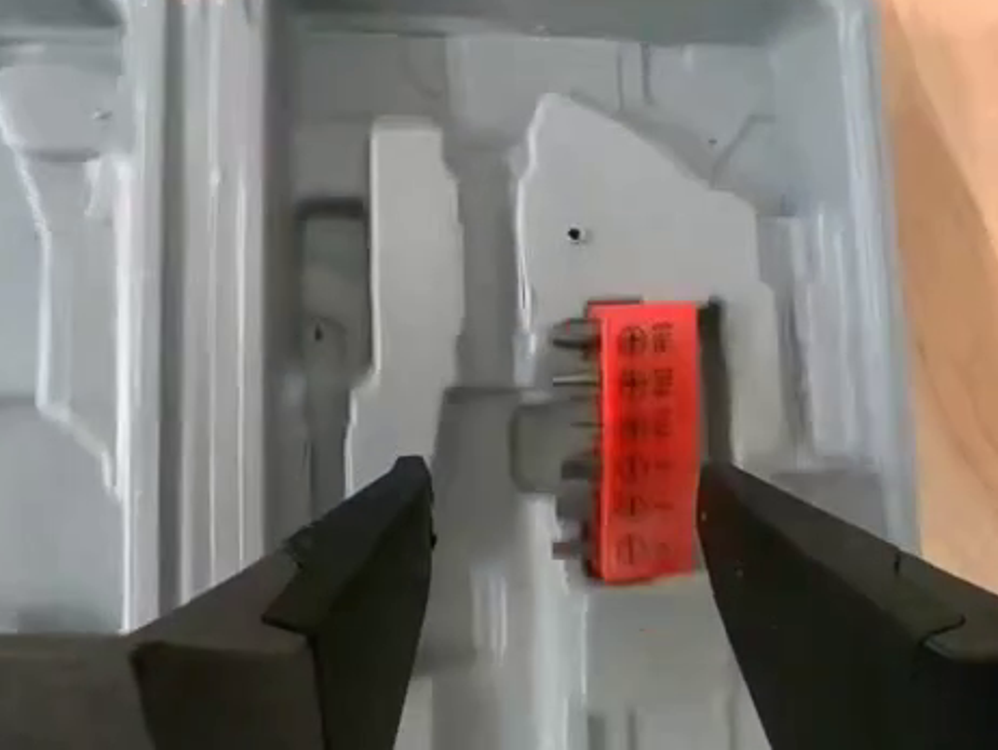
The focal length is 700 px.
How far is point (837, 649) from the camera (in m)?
0.07
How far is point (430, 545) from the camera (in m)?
0.10
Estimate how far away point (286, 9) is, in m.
0.13
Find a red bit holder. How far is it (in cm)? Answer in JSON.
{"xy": [646, 331], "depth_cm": 12.4}
